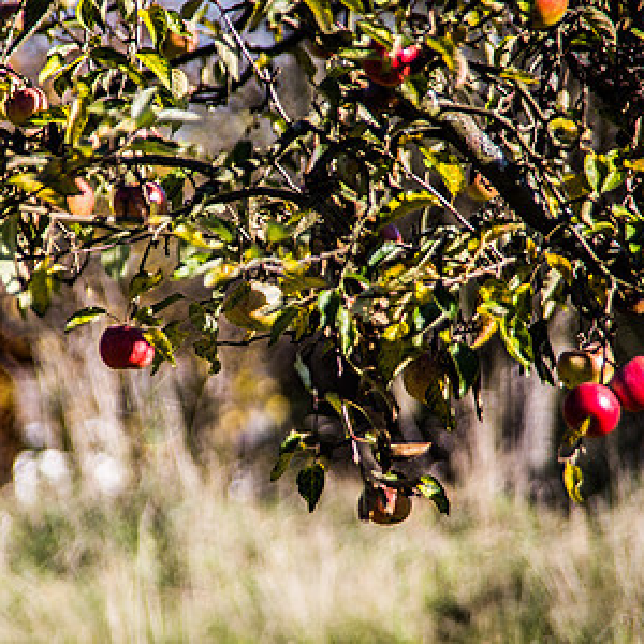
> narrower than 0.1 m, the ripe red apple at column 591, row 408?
yes
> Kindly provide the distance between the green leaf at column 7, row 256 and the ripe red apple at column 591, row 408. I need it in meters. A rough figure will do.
Close to 0.8 m.
